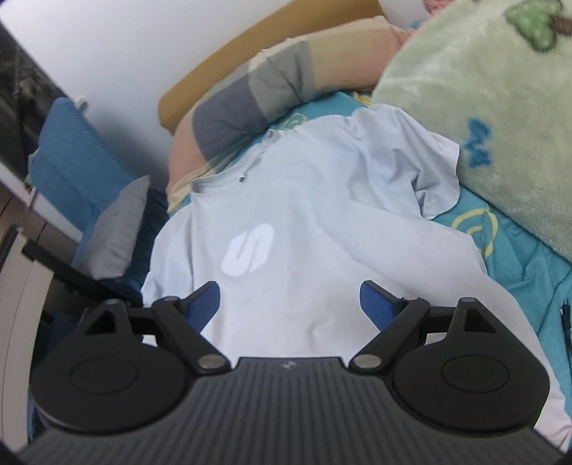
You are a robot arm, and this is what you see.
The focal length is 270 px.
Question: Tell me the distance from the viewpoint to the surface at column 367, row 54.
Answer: 43.5 cm

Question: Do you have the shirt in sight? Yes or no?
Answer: yes

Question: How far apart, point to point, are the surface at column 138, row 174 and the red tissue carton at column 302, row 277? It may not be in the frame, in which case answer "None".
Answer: None

